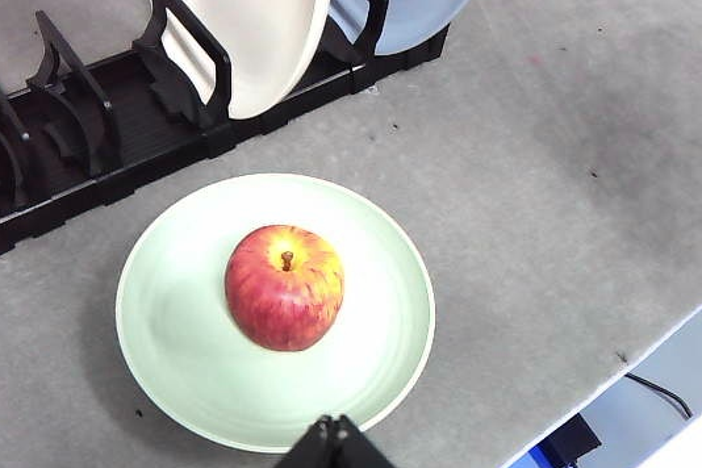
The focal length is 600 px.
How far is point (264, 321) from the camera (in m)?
0.341
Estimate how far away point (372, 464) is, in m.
0.105
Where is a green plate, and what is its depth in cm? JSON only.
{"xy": [180, 329], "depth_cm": 38.5}
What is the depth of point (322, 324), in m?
0.355
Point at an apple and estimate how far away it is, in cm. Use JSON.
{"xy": [285, 287], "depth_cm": 33.4}
